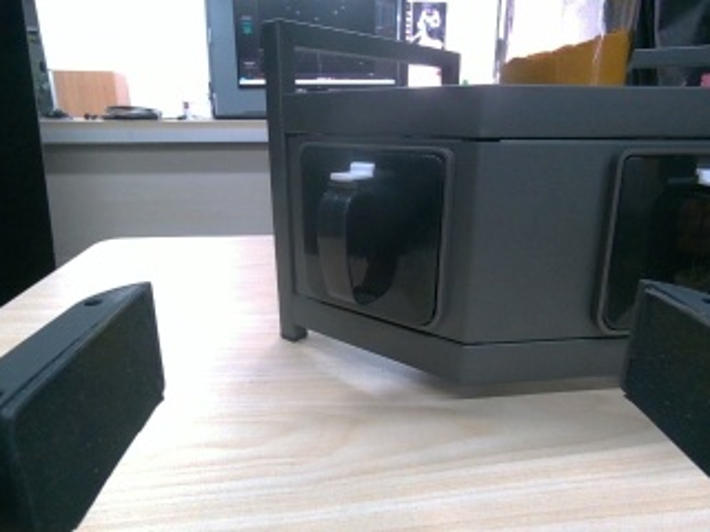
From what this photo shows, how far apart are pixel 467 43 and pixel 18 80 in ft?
4.758

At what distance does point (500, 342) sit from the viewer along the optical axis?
9.62 inches

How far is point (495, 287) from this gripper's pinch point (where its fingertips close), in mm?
137

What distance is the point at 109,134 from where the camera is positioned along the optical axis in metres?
1.443

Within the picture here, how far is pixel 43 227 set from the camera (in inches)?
49.26

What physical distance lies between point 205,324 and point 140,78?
377.1 cm

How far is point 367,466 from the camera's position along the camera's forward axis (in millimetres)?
209

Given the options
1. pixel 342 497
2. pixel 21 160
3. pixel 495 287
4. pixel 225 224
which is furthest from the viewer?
pixel 225 224

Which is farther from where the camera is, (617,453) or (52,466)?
(617,453)

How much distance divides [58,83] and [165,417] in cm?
384.8

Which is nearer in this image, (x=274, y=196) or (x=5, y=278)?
(x=274, y=196)

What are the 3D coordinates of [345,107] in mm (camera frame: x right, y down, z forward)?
(-5, -84, 257)

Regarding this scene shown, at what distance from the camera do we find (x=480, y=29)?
179.0cm

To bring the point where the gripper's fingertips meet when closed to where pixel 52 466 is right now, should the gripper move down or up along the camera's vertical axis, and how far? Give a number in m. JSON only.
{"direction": "down", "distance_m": 0.019}

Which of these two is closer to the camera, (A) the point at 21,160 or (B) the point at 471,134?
(B) the point at 471,134

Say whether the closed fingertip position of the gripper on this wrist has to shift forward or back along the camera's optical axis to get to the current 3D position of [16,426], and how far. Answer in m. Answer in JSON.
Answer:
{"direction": "back", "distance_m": 0.057}

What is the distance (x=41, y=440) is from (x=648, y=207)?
0.255m

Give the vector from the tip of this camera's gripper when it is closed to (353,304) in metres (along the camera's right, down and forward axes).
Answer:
(-0.008, 0.015, 0.167)

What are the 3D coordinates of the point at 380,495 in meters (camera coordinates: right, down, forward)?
(0.010, 0.092, 0.193)

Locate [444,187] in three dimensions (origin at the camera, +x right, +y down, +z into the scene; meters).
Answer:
(0.042, -0.037, 0.229)

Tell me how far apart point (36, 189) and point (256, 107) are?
86.2 cm

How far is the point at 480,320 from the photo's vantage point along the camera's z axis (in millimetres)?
239

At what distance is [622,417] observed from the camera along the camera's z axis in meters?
0.250

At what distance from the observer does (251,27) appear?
1.751 m

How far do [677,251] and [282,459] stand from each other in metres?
0.209

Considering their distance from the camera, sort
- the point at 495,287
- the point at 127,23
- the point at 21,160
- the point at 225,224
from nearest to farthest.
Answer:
1. the point at 495,287
2. the point at 21,160
3. the point at 225,224
4. the point at 127,23

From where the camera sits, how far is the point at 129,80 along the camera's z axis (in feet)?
11.562
